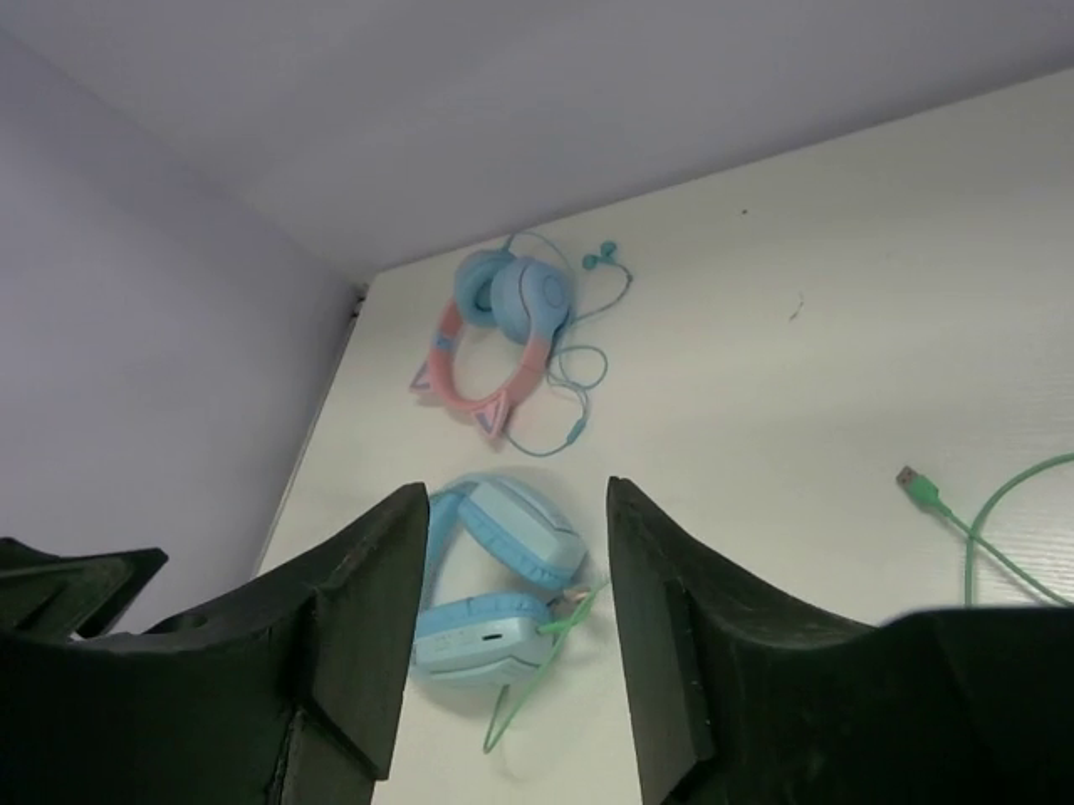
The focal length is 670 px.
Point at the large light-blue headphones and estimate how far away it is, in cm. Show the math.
Pixel: (490, 638)
Edge pixels: (490, 685), (513, 480)
Size in the image = sqrt((513 - 490)^2 + (685 - 480)^2) = 206 px
Actual size: about 15.5 cm
Distance = focal length * actual size / size in the image = 670 * 15.5 / 206 = 50.4 cm
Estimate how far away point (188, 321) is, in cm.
86.0
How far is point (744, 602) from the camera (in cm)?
7.9
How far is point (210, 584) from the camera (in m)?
0.853
